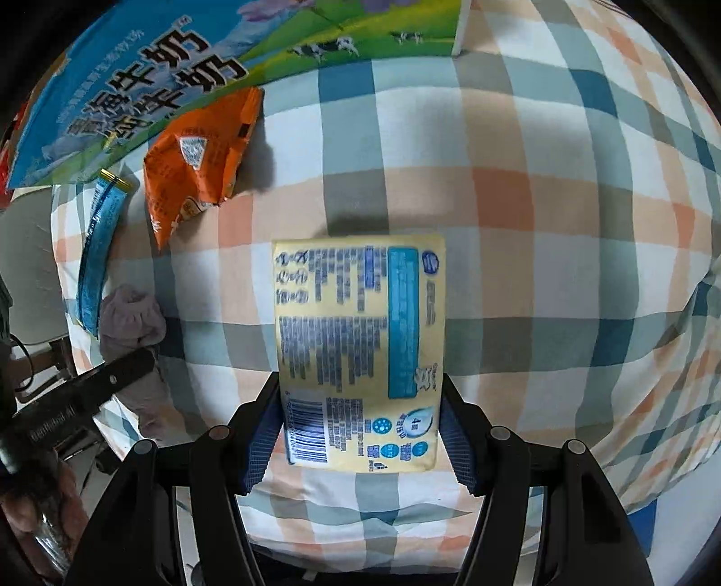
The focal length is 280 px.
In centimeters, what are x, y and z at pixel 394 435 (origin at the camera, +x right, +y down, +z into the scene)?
(1.3, 4.9, 9.6)

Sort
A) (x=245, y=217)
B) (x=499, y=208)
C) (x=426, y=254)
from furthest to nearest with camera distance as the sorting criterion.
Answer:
(x=245, y=217), (x=499, y=208), (x=426, y=254)

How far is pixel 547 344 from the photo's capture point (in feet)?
0.390

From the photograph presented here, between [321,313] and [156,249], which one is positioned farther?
[156,249]

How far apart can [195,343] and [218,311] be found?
1.44 inches

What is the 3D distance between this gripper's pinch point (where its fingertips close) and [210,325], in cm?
10.0

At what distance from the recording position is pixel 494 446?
66 mm

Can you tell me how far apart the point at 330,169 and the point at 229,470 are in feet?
0.413

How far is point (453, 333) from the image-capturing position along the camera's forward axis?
0.421ft

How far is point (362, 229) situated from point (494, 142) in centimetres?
7.7

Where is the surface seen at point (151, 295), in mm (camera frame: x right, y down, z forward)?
(-149, -7, 160)

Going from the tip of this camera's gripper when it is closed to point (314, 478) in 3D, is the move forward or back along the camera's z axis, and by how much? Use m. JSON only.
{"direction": "forward", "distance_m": 0.046}

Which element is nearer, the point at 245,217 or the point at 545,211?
the point at 545,211

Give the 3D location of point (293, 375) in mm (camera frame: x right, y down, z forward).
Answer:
(-23, 25, 97)

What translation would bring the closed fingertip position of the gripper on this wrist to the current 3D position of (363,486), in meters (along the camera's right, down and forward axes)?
(0.003, 0.092, 0.039)

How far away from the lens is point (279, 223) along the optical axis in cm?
13.1

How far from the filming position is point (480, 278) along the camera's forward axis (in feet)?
0.391

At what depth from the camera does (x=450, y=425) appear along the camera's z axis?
88 mm

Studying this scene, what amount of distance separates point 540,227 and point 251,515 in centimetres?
32.7

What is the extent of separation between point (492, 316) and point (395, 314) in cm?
6.1

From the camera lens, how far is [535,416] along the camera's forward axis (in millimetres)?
129

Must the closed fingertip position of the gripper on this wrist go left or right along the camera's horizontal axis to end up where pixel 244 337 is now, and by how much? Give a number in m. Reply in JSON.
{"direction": "left", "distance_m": 0.067}

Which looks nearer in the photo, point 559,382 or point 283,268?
point 283,268

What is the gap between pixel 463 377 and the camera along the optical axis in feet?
0.435

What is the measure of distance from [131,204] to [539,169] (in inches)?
10.37

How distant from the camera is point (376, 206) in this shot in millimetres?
120

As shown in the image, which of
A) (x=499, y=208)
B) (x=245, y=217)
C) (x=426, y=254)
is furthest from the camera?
(x=245, y=217)
